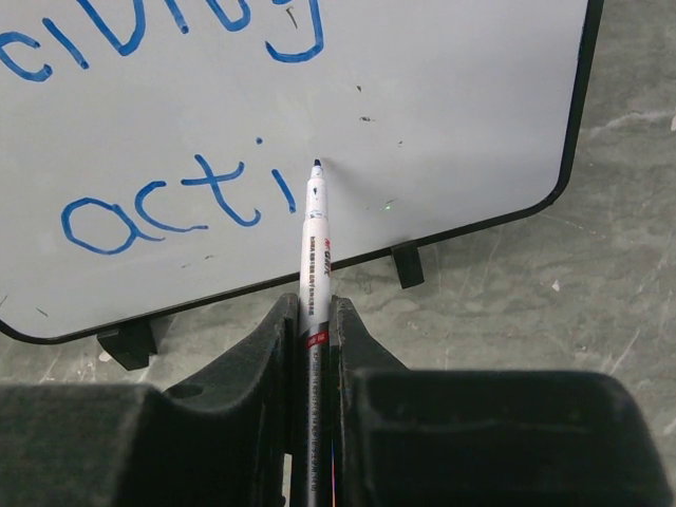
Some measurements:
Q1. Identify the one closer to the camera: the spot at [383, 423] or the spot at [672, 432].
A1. spot at [383, 423]

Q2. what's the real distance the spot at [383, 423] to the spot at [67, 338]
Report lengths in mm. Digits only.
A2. 262

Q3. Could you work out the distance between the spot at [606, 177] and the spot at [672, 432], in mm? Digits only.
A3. 145

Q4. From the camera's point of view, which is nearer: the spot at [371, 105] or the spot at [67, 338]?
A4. spot at [371, 105]

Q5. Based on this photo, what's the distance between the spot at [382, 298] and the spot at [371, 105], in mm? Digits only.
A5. 123

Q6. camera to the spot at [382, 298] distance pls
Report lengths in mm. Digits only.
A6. 264

